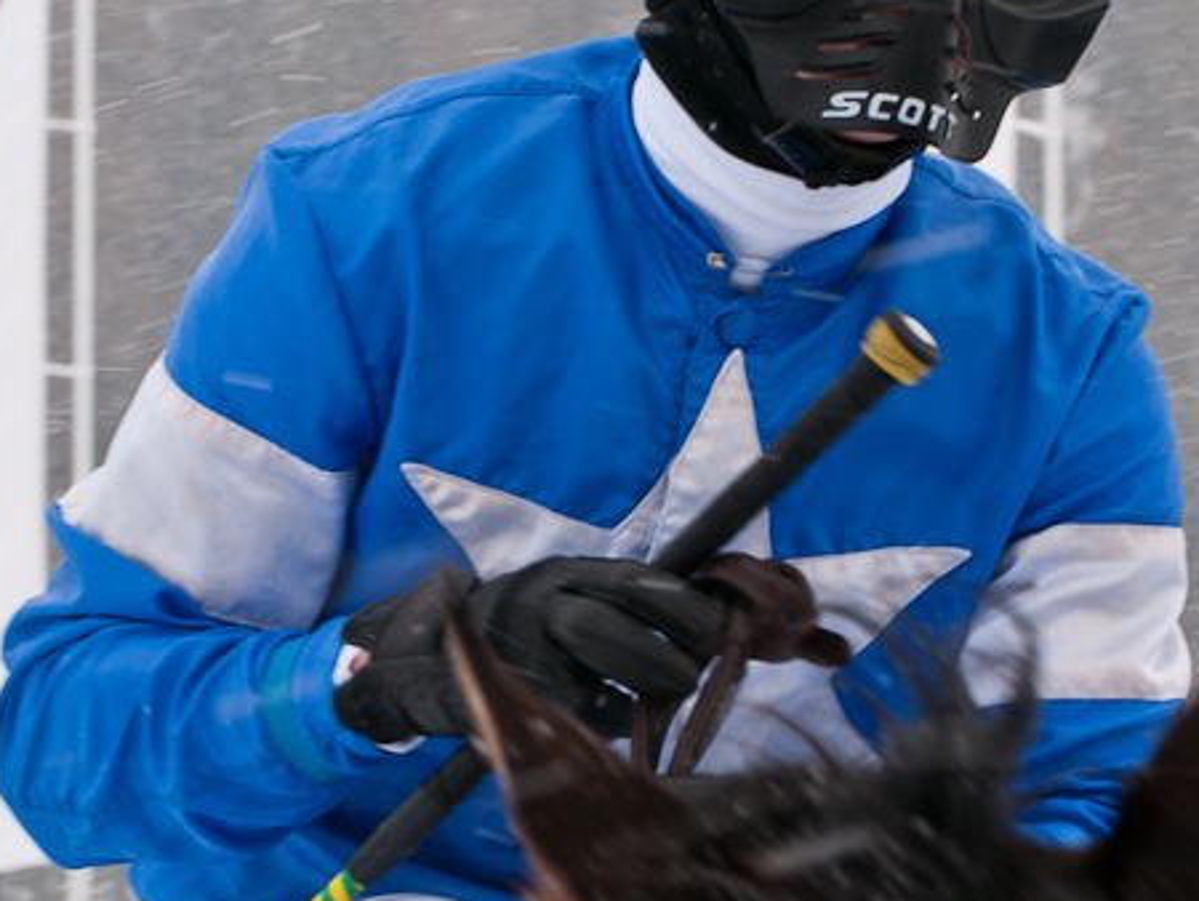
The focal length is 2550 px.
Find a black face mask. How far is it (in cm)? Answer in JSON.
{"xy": [848, 27], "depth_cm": 136.3}
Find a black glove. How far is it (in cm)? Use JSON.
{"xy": [534, 643], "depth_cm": 111.1}
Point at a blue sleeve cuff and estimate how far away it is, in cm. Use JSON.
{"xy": [310, 707], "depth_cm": 123.4}
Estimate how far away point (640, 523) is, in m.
1.39
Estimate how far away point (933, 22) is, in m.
1.36
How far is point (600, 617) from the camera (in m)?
1.10
